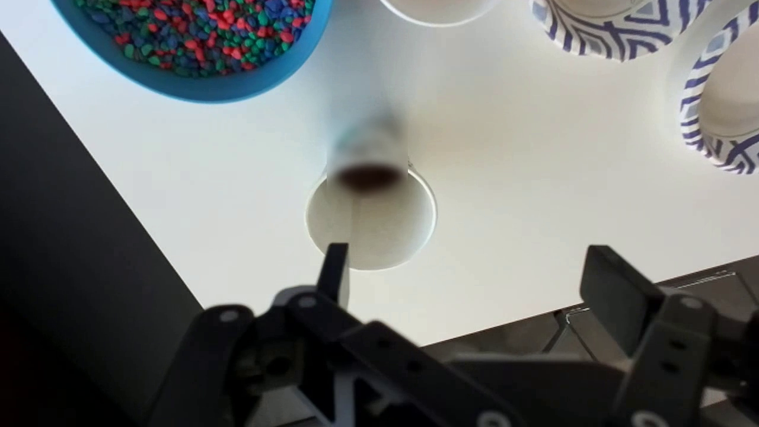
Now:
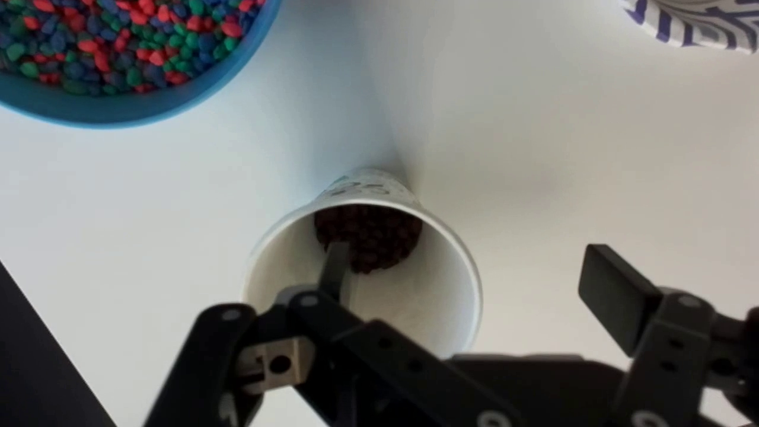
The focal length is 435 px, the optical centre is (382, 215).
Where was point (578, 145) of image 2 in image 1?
[514, 110]
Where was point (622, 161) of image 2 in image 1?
[543, 122]
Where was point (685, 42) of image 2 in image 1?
[580, 53]
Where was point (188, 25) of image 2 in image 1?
[258, 33]
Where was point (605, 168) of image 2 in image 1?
[531, 126]
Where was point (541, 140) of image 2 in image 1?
[489, 107]
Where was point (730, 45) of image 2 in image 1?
[608, 56]
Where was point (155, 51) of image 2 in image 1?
[235, 49]
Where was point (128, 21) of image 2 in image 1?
[215, 26]
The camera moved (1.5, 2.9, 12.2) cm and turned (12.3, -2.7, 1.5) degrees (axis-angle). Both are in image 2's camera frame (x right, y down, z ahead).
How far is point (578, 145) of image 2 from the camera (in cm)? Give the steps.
In image 1: (514, 110)
Lens distortion: small
Without the rotation = (514, 110) rotated by (-12.3, 2.7, -1.5) degrees = (531, 201)
Shift in y = 201 - 145 = 56 px
Pixels from centre = 201 - 215 = -14 px
Depth = (focal length * move down - pixels from centre * move ahead) / shift = (435 * 2.9 - (-14) * 12.2) / 56 = (1261.5 - (-170.8)) / 56 = 1432.3 / 56 = 25.6 cm
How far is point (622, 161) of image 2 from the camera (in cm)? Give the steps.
In image 1: (543, 122)
Lens distortion: small
Without the rotation = (543, 122) rotated by (-12.3, 2.7, -1.5) degrees = (561, 212)
Shift in x = 561 - 622 = -61 px
Pixels from centre = 561 - 382 = 179 px
Depth = (focal length * move right - pixels from centre * move ahead) / shift = (435 * 1.5 - 179 * 12.2) / (-61) = (652.5 - 2183.8) / (-61) = -1531.3 / (-61) = 25.1 cm
